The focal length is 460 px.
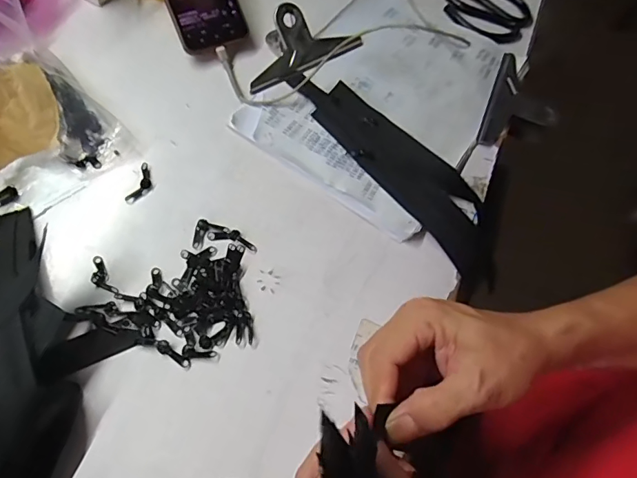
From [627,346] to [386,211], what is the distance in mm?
196

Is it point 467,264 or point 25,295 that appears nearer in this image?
point 25,295

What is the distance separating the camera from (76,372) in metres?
0.332

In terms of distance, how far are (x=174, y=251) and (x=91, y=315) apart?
0.081 meters

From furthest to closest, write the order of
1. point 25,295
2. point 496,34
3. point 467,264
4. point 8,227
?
point 496,34
point 467,264
point 8,227
point 25,295

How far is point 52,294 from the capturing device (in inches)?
14.06

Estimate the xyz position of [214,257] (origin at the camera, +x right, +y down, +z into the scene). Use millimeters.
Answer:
(-89, 16, 389)

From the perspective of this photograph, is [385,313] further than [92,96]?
No

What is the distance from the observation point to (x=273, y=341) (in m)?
0.369

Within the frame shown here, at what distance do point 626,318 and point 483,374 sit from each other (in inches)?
4.63

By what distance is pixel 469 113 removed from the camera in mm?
508

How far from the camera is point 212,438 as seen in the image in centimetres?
33.3

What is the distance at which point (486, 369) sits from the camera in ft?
0.967

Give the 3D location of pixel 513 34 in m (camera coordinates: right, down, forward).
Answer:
(0.237, -0.253, 0.587)

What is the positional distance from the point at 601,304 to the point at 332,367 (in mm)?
190

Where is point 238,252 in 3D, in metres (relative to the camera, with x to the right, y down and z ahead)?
(-0.070, 0.011, 0.398)

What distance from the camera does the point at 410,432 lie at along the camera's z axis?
28.9 centimetres

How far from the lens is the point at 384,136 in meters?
0.463

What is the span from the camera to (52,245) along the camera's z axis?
0.372 metres

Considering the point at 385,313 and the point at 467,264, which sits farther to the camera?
the point at 467,264

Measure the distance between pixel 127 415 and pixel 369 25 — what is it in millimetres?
497

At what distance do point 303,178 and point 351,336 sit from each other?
5.98 inches

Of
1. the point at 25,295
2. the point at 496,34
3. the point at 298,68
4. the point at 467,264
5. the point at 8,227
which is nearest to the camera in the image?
the point at 25,295
